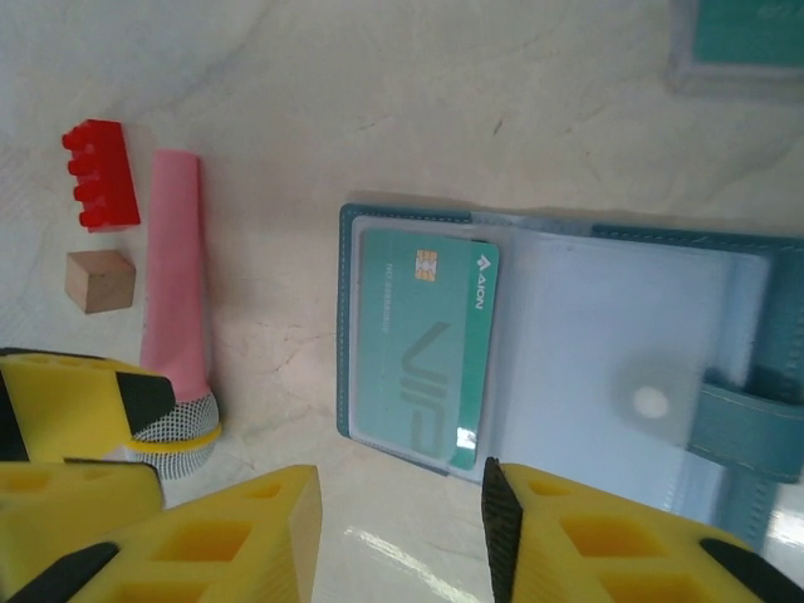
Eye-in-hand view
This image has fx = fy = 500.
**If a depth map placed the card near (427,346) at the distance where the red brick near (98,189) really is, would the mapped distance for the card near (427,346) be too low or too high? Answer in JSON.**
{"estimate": "too high"}

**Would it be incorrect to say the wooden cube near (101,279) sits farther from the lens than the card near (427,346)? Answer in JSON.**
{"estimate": "no"}

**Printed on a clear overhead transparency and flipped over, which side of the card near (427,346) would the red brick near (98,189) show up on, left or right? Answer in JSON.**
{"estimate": "right"}

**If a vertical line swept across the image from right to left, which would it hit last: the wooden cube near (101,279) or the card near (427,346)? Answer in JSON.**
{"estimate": "the wooden cube"}

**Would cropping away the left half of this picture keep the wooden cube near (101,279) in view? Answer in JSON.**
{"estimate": "no"}

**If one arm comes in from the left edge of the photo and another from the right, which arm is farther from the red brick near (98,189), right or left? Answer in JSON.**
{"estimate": "right"}

